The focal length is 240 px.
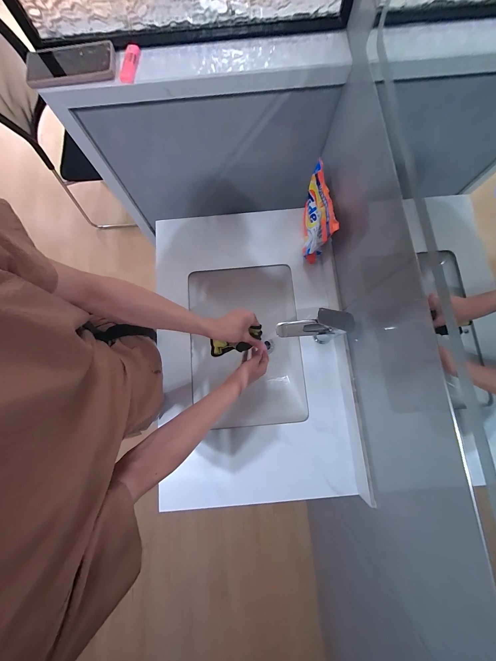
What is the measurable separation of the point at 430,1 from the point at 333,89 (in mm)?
208

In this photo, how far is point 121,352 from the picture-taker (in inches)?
17.69

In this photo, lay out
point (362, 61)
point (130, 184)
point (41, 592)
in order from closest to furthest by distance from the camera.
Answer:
point (41, 592), point (362, 61), point (130, 184)

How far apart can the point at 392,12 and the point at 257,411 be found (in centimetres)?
88.1

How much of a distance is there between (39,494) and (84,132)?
2.287 ft

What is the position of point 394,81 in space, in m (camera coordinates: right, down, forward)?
(0.307, -0.521, 0.496)

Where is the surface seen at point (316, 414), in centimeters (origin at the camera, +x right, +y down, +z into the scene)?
(17.7, 21.6, 61.1)

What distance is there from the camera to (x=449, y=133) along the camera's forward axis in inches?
25.29

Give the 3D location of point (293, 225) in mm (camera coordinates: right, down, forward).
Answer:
(134, -306, 696)

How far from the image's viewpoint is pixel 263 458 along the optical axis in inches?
23.48

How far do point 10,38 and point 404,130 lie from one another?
5.229 ft

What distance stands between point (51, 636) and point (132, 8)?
0.84m

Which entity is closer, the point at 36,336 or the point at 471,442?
the point at 36,336

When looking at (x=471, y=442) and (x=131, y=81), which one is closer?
(x=131, y=81)

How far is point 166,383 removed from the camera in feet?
2.08

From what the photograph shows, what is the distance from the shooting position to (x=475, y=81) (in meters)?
0.51

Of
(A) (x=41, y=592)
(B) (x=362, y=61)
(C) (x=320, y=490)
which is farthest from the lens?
(C) (x=320, y=490)

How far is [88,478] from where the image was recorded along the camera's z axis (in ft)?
0.84

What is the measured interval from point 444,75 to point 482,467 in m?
0.86

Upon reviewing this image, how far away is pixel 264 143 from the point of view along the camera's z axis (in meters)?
0.61

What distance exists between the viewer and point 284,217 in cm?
70.0

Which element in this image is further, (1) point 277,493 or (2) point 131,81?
(1) point 277,493

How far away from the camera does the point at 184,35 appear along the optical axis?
0.45 meters
